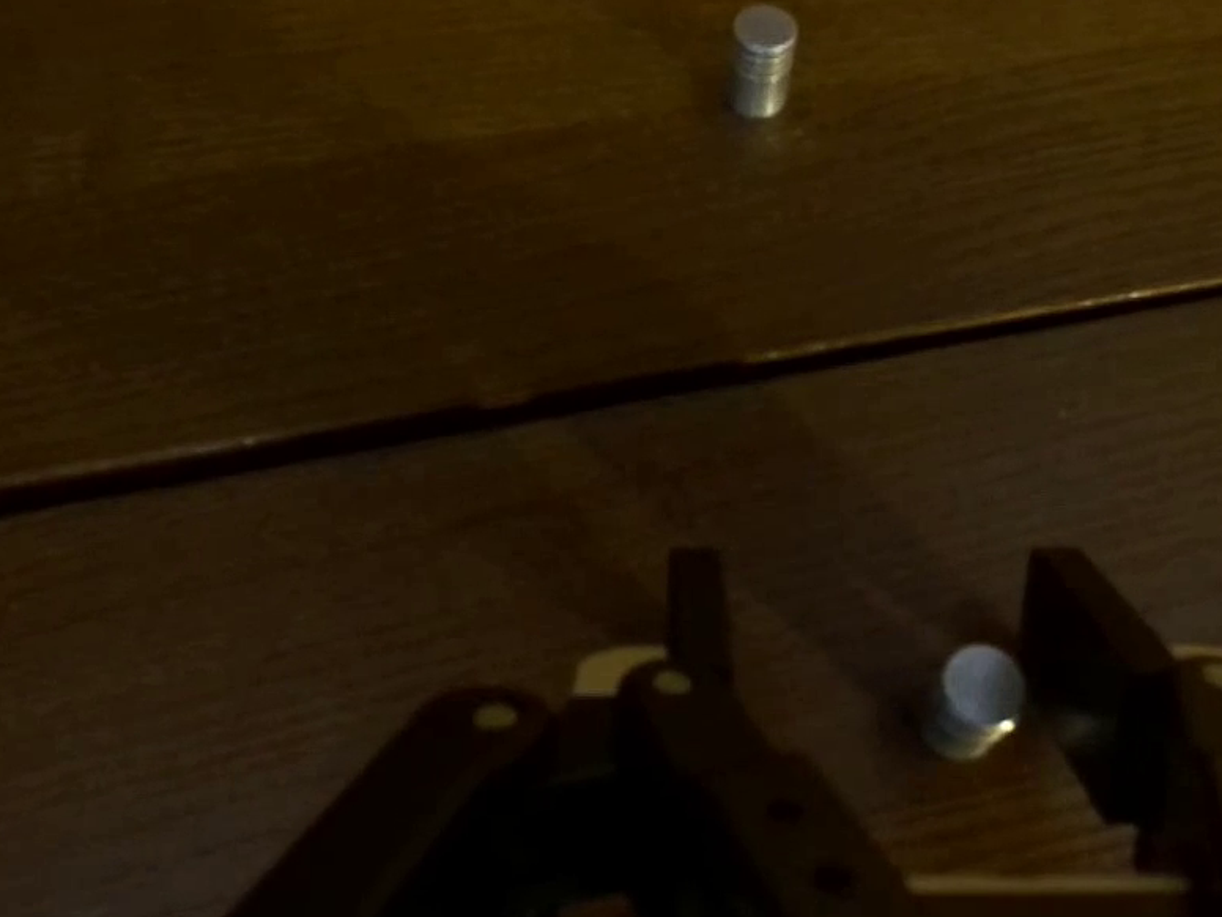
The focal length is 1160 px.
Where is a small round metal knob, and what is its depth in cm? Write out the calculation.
Location: (973, 701)
Opposite edges: (955, 760), (998, 648)
Apparent size = sqrt((998 - 955)^2 + (760 - 648)^2) = 120 px
Physical size ≈ 1.7 cm
Depth = focal length * physical size / apparent size = 1160 * 1.7 / 120 = 16.4 cm
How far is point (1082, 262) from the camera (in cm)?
19.9
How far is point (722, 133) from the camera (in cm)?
20.8
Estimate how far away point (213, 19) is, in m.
0.218
